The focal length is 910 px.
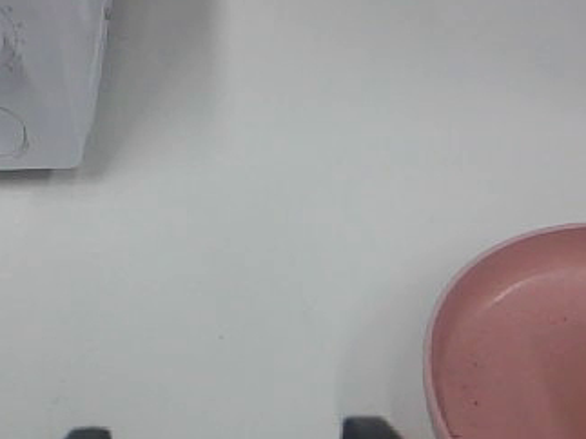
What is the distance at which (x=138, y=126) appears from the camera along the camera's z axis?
0.572 m

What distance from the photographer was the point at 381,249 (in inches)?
19.76

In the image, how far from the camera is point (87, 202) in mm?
520

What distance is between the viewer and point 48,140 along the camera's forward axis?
0.502 meters

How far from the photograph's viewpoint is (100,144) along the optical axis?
1.829 ft

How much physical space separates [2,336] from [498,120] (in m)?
0.330

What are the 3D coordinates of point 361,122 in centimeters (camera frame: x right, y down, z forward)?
(4.3, -6.1, 58.1)

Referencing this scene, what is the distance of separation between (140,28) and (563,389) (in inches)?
15.30

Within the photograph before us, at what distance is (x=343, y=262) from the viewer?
494mm

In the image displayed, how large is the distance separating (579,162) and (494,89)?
81 millimetres

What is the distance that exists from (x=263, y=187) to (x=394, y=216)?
77 mm

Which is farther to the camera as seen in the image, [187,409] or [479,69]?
[479,69]

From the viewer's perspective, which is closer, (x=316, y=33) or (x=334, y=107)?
(x=334, y=107)

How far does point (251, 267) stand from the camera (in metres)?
0.488

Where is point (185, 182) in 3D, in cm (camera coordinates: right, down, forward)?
(-6.4, -2.2, 53.6)

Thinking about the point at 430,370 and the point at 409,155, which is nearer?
the point at 430,370

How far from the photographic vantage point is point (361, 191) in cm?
53.5

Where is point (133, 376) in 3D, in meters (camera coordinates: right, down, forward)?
(-0.077, 0.076, 0.434)

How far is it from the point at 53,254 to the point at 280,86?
201mm

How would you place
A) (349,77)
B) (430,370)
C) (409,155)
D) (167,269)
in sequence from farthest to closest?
(349,77), (409,155), (167,269), (430,370)

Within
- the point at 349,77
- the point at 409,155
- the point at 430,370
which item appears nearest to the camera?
the point at 430,370

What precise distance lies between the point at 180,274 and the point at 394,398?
0.131 metres

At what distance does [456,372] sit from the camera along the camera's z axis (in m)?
0.430
